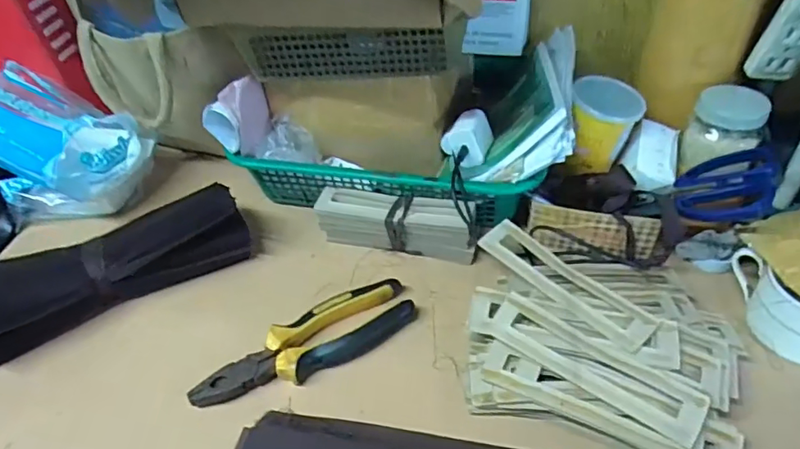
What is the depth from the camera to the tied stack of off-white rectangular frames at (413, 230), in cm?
55.0
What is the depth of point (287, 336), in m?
0.454
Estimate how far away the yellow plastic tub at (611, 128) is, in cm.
53.8
